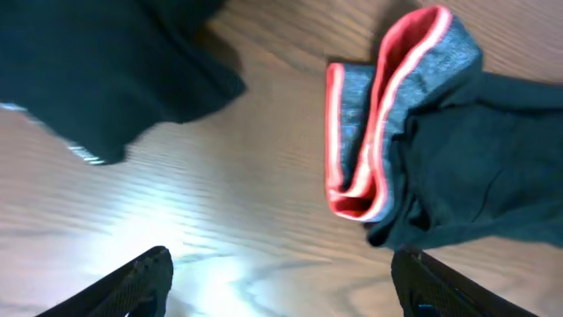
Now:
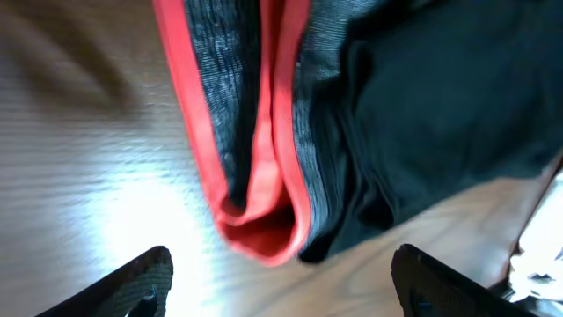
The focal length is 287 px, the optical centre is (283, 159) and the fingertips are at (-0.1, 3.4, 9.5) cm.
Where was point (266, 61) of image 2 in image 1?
[371, 118]
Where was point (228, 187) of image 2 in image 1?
[341, 179]
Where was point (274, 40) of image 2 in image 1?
[376, 111]
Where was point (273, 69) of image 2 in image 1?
[374, 122]
